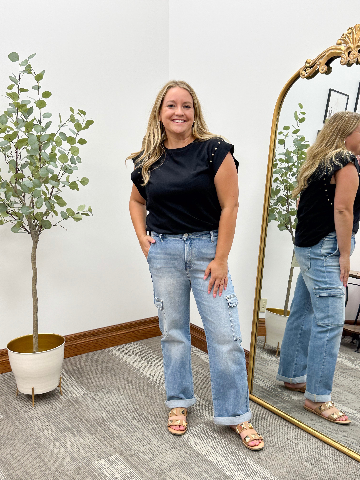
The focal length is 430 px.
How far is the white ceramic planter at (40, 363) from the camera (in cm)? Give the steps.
Edge pixels: (39, 333), (39, 394)
Actual size ~ 28.5 cm
Size in pixels = 394 - 333 = 61 px
Depth = focal length * actual size / size in pixels = 430 * 28.5 / 61 = 200.9 cm
